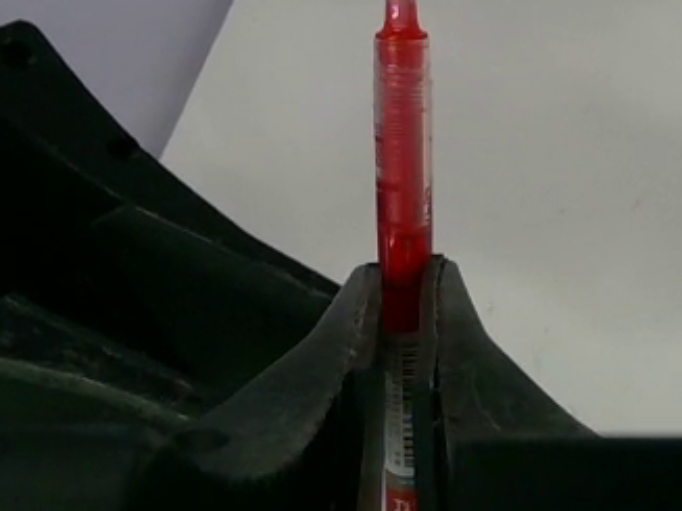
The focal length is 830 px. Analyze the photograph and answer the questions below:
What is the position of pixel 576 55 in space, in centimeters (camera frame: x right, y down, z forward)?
(10.6, -9.0, 35.6)

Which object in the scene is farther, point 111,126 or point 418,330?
point 111,126

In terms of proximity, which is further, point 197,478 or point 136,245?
point 136,245

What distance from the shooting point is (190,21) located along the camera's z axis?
0.70 meters

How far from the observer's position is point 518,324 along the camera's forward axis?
1.126ft

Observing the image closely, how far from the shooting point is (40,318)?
154 mm

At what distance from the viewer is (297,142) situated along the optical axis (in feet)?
1.76

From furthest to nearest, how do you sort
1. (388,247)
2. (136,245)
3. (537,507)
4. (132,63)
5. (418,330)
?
(132,63), (136,245), (388,247), (418,330), (537,507)

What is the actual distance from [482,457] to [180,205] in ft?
0.50

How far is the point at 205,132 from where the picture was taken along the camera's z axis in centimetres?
65.6

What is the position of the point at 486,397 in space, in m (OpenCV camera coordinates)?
(0.015, 0.015, 0.087)

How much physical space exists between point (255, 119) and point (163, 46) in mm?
162

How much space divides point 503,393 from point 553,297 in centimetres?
25.4

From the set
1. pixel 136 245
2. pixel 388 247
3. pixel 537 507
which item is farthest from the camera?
pixel 136 245

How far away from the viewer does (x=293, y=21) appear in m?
0.59

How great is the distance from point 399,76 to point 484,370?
0.06m

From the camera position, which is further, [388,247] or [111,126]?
[111,126]

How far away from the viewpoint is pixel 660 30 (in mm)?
322

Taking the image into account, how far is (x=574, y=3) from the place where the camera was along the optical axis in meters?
0.37

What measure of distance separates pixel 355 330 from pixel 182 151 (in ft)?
1.96

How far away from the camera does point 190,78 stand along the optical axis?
72.6cm

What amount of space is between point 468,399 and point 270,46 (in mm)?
554

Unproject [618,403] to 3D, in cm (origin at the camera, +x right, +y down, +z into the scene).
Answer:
(10.0, 5.4, 29.5)
